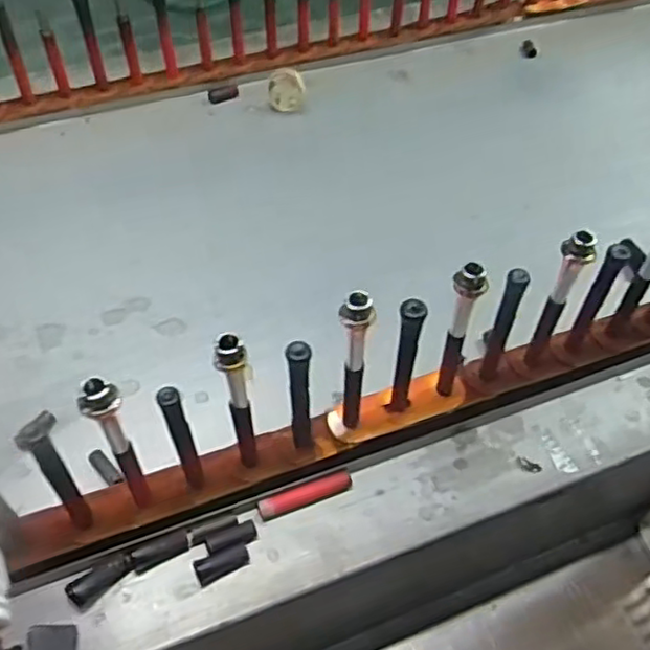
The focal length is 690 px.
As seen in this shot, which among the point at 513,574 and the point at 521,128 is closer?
the point at 513,574

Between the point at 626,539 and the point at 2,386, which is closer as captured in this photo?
the point at 2,386

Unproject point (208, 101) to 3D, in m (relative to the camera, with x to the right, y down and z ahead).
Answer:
(-0.179, -0.345, 1.098)

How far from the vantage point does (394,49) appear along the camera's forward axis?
1.304m

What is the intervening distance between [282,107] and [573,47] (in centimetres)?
67.7

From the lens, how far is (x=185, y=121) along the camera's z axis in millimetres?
1084

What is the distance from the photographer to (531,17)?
55.03 inches

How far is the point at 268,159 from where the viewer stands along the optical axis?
1.113 m

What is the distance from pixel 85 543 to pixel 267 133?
0.725 meters

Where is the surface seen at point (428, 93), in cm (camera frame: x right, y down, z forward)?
(17.9, -39.6, 121.0)

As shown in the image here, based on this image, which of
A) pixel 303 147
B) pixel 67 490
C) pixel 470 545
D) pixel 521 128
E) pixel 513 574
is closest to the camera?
pixel 67 490

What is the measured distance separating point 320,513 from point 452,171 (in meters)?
0.676

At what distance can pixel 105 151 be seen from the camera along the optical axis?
3.405 ft

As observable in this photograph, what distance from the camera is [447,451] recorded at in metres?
0.707

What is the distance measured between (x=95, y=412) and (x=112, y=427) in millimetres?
37

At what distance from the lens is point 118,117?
104.6 centimetres

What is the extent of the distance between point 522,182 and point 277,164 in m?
0.396

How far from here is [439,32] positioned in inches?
51.86

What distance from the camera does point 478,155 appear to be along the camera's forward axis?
113.3 centimetres

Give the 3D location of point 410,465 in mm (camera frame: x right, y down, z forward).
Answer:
(87, 143, 690)

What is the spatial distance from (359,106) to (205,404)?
0.620 meters

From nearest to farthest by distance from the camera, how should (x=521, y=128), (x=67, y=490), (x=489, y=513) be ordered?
(x=67, y=490) < (x=489, y=513) < (x=521, y=128)

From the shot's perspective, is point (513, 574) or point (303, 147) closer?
point (513, 574)
